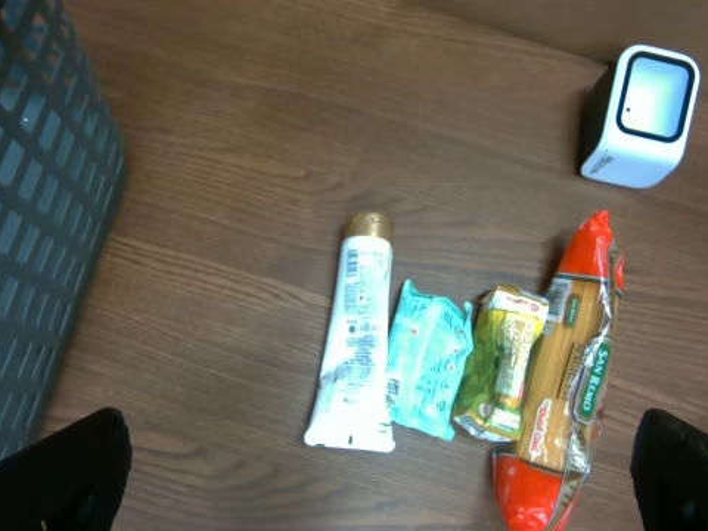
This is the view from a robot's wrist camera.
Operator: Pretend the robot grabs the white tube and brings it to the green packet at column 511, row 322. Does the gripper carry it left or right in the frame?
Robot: right
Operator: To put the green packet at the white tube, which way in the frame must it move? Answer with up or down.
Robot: down
